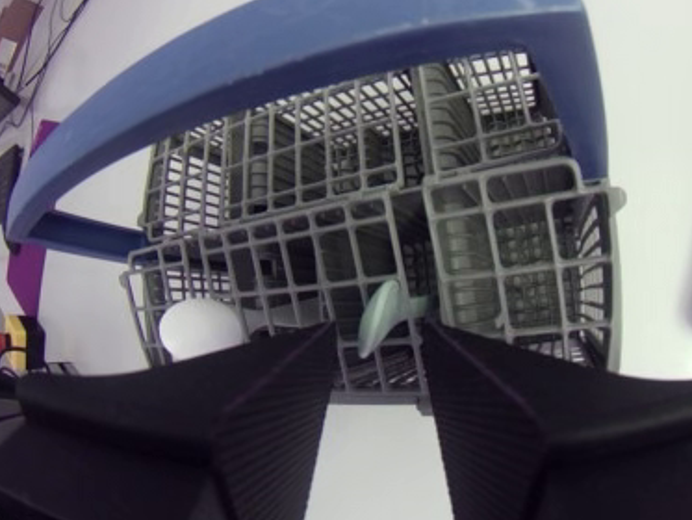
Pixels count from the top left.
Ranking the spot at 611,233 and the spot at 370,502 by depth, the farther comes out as the spot at 370,502.
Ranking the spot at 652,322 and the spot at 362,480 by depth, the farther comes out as the spot at 362,480.
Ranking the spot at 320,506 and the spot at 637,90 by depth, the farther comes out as the spot at 320,506.
